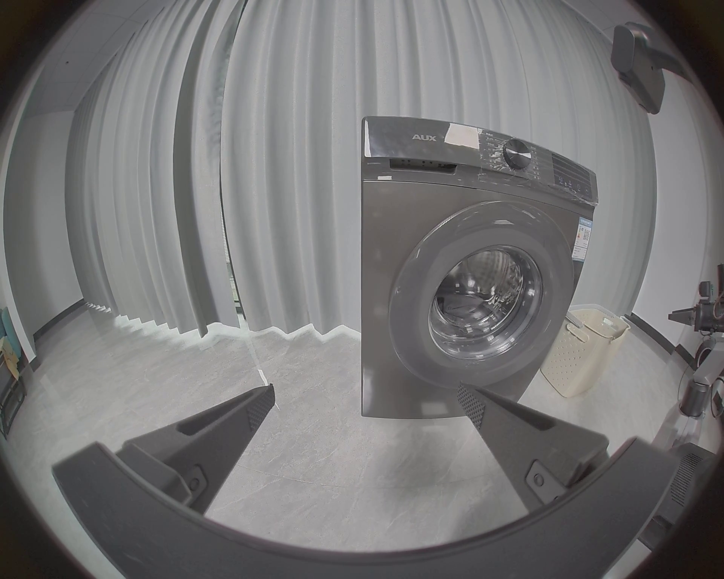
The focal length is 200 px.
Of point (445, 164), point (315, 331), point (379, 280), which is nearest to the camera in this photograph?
point (445, 164)

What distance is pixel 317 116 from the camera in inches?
25.80

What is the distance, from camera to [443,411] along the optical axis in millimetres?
568

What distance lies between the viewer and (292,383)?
756 mm

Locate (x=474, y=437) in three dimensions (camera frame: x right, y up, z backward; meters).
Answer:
(0.392, -0.512, -0.507)

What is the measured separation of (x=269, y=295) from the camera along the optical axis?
1.011m

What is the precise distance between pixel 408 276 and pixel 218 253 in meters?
0.964

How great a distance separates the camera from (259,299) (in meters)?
1.016

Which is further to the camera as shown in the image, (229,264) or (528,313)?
(229,264)

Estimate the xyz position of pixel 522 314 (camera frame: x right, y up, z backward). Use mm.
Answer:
(442, -69, -435)

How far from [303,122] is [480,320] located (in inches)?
39.34

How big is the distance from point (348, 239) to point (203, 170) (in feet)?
2.589

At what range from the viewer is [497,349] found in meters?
0.458

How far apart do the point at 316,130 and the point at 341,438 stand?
1.183 meters

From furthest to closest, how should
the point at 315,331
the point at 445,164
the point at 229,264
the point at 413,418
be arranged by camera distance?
the point at 315,331, the point at 229,264, the point at 413,418, the point at 445,164

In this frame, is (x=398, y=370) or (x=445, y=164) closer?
(x=445, y=164)

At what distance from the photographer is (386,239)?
1.198ft

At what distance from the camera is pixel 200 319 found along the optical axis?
0.873 m

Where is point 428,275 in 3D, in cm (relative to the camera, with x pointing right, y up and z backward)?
(13.5, 2.7, -37.2)

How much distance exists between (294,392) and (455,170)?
877 millimetres

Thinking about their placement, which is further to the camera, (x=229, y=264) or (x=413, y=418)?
(x=229, y=264)

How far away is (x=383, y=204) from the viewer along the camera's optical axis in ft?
1.112

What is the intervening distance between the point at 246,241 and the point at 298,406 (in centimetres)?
79.9
